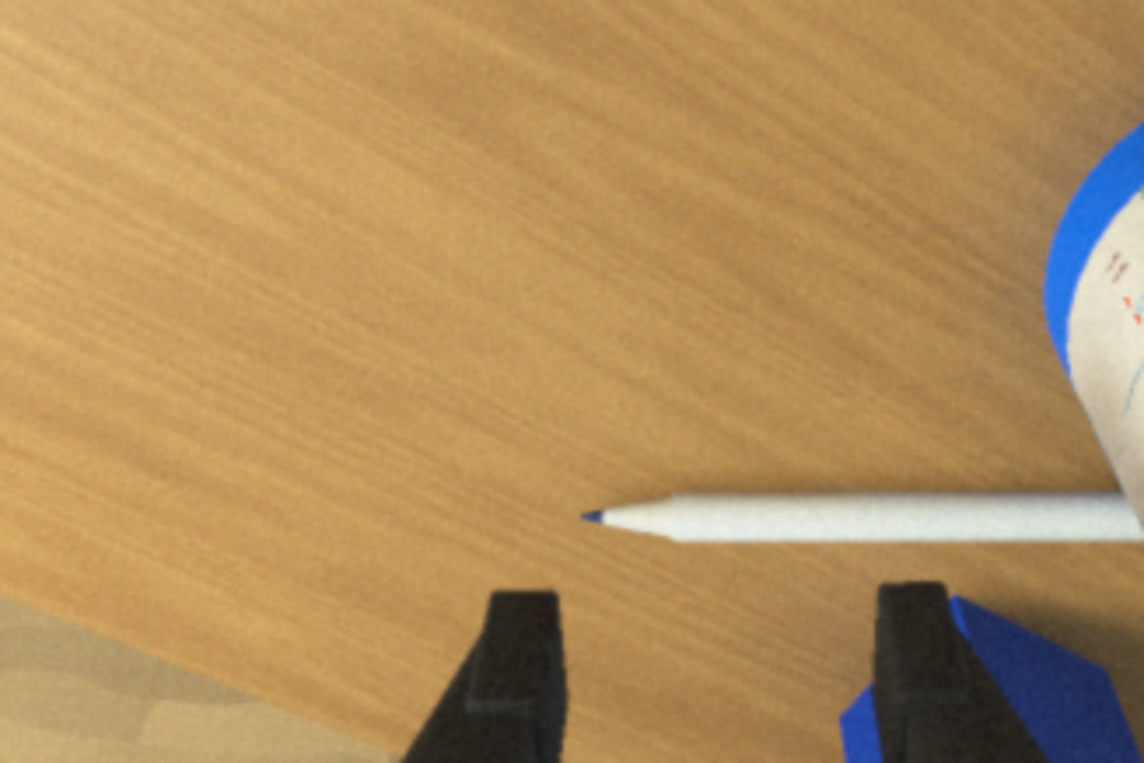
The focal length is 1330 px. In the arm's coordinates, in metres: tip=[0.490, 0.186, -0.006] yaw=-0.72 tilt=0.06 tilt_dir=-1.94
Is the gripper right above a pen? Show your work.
Pen: at (879, 516)
Going straight down, the gripper lands at: (702, 284)
Error right in the picture ≈ 0.029 m
Error up in the picture ≈ -0.041 m
Picture right, in the arm's axes = (cos(yaw), sin(yaw)) = (cos(-0.72), sin(-0.72)) = (0.752, -0.659)
Picture up, in the arm's axes = (-sin(yaw), cos(yaw)) = (0.659, 0.752)
Move = error right × picture right + error up × picture up = 0.029 × (0.752, -0.659) + (-0.041) × (0.659, 0.752) = (-0.005, -0.050) m
Goal = tip + move = (0.490, 0.186) + (-0.005, -0.050) = (0.485, 0.136) m
Distance to move = √((-0.005)² + (-0.050)²) = 0.050 m
Lined up (within 0.02 m)? 0.050 ≥ 0.02, so no
